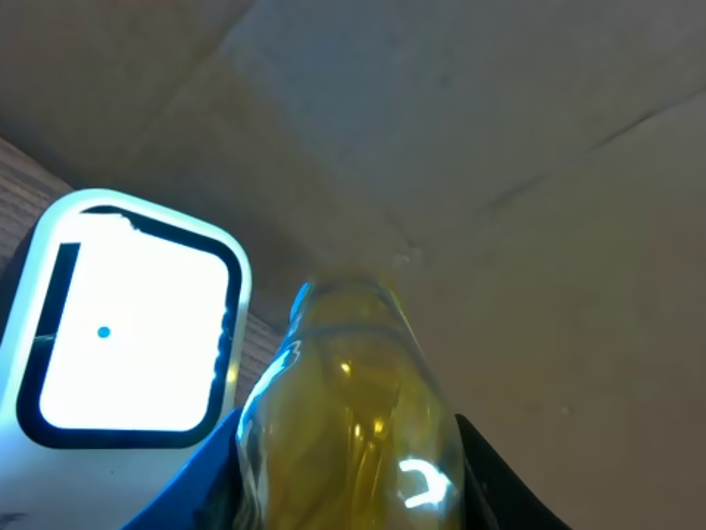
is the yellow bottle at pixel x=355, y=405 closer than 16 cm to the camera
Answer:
Yes
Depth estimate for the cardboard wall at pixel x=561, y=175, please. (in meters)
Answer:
0.221 m
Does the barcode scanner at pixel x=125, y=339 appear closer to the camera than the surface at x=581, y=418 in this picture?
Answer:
Yes
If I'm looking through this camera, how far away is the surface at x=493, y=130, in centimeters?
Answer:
21.1 cm
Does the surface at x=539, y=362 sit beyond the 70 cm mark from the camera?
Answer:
No
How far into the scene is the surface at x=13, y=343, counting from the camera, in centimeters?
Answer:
14.9 cm
